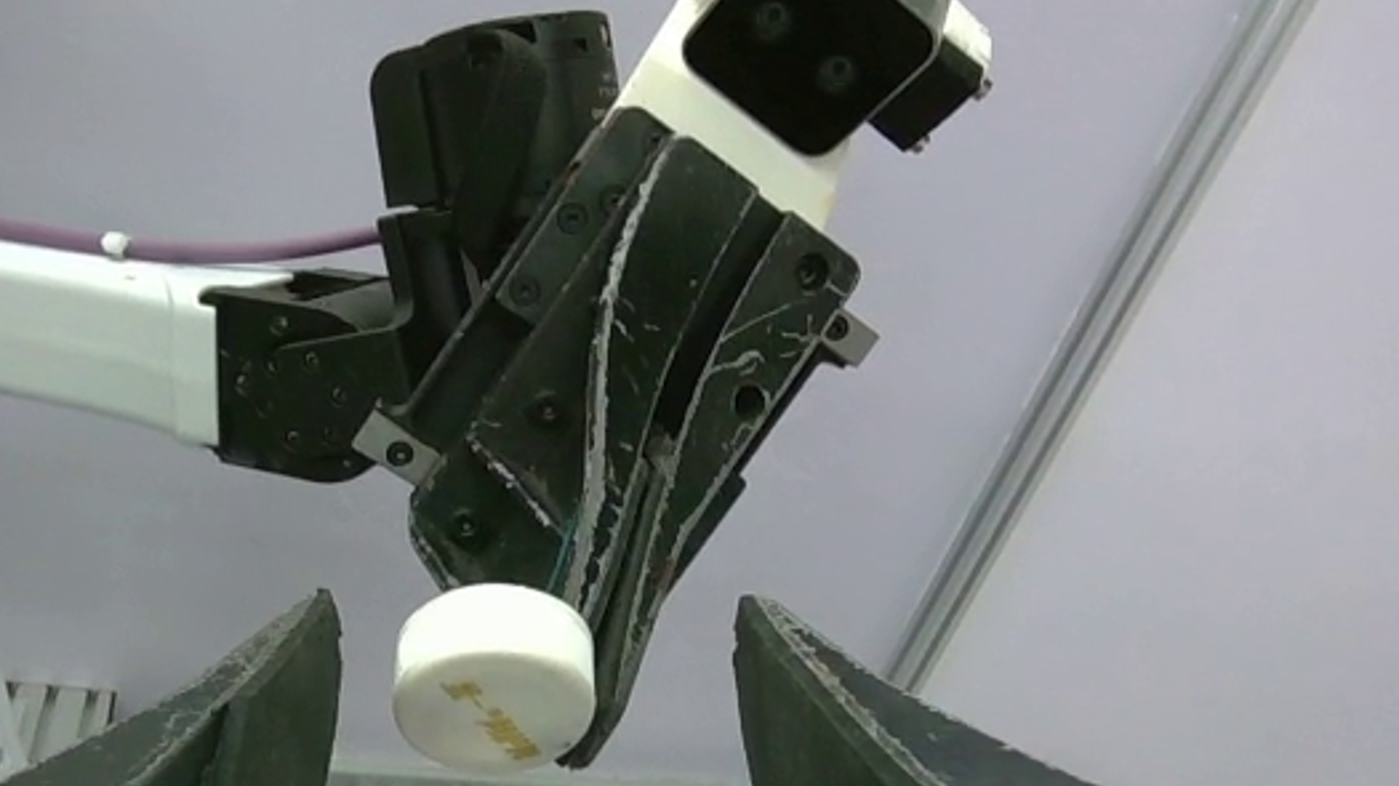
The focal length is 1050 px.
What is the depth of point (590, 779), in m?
0.945
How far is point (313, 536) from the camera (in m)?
0.825
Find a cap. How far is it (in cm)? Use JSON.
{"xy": [494, 678], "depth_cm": 14.6}
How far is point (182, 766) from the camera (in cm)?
9.0
